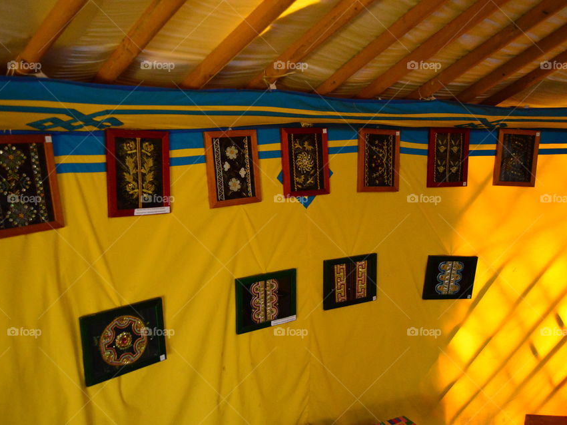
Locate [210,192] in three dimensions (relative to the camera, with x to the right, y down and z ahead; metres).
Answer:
(-0.47, -0.13, 2.86)

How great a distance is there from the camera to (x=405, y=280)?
3.80 meters

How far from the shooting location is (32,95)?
7.04ft

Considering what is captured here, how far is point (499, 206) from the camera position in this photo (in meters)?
3.96

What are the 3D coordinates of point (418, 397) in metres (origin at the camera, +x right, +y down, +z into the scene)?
(1.21, 1.65, 4.00)

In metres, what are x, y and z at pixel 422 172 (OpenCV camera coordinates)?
(1.15, -0.33, 3.71)

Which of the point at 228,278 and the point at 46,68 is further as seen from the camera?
the point at 228,278

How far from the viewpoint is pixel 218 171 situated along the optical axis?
2880mm

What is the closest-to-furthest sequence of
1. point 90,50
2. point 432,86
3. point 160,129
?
point 90,50, point 160,129, point 432,86

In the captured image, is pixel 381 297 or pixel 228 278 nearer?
pixel 228 278

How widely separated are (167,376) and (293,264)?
1.15m

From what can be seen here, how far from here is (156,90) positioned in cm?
255

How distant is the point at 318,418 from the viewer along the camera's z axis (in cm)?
357

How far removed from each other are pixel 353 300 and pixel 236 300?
1047 mm

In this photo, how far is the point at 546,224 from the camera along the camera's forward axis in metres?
4.08

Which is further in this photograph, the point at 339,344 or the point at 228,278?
the point at 339,344

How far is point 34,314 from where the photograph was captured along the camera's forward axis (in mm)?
2318

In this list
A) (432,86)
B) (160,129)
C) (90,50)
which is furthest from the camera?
(432,86)

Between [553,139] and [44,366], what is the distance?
4248mm

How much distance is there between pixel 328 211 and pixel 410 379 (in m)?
1.75

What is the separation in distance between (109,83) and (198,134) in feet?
1.92

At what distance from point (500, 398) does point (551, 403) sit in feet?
1.87

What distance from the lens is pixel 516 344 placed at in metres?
4.18
